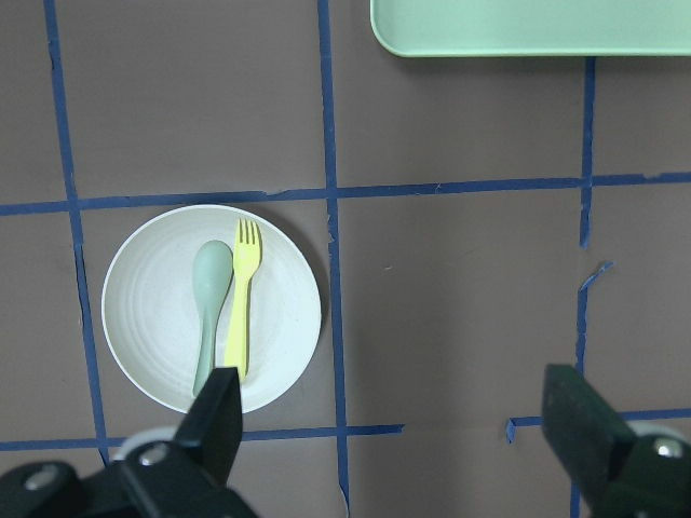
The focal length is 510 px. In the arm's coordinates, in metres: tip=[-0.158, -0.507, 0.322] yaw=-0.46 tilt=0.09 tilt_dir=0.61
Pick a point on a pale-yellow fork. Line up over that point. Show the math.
Pale-yellow fork: pixel (239, 313)
Where the gripper would land: (359, 255)
Offset right in the image ≈ -0.113 m
Offset up in the image ≈ -0.051 m
Image right, in the arm's axes = (cos(yaw), sin(yaw)) = (cos(-0.46), sin(-0.46)) = (0.896, -0.444)
Image up, in the arm's axes = (-sin(yaw), cos(yaw)) = (0.444, 0.896)
Move = offset right × image right + offset up × image up = -0.113 × (0.896, -0.444) + (-0.051) × (0.444, 0.896) = (-0.124, 0.004) m
New position = tip + move = (-0.158, -0.507) + (-0.124, 0.004) = (-0.282, -0.503) m
Length of the move = √((-0.124)² + 0.004²) = 0.124 m
Lined up to begin with (within 0.02 m)? 0.124 ≥ 0.02, so no
